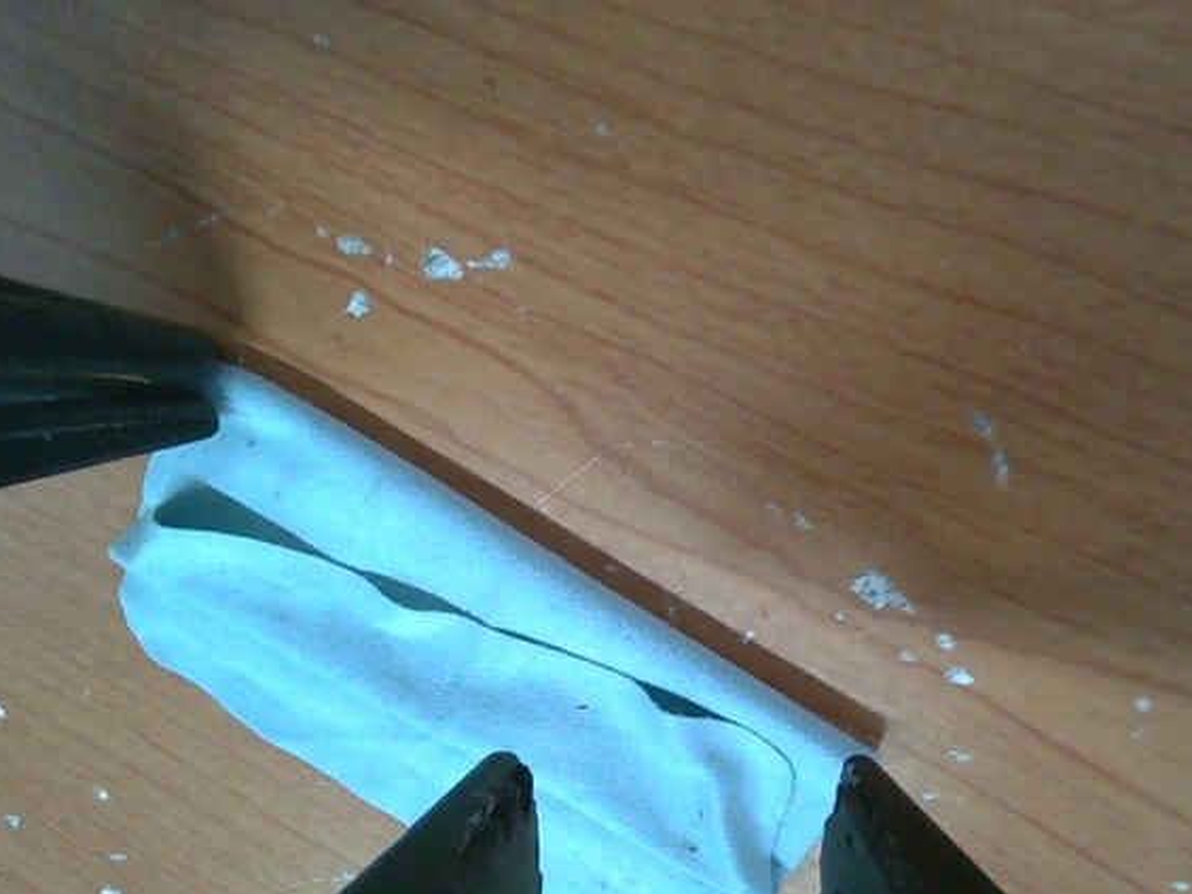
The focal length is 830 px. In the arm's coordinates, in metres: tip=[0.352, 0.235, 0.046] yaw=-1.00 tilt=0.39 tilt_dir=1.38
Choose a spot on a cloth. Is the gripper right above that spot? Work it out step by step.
Cloth: pixel (388, 634)
Where the gripper would land: (745, 669)
Offset right in the image ≈ -0.063 m
Offset up in the image ≈ 0.000 m
Image right, in the arm's axes = (cos(yaw), sin(yaw)) = (cos(-1.00), sin(-1.00)) = (0.540, -0.841)
Image up, in the arm's axes = (-sin(yaw), cos(yaw)) = (0.841, 0.540)
Move = offset right × image right + offset up × image up = -0.063 × (0.540, -0.841) + 0.000 × (0.841, 0.540) = (-0.034, 0.053) m
Target = tip + move = (0.352, 0.235) + (-0.034, 0.053) = (0.318, 0.288) m
Length of the move = √((-0.034)² + 0.053²) = 0.063 m
Lined up (within 0.02 m)? 0.063 ≥ 0.02, so no
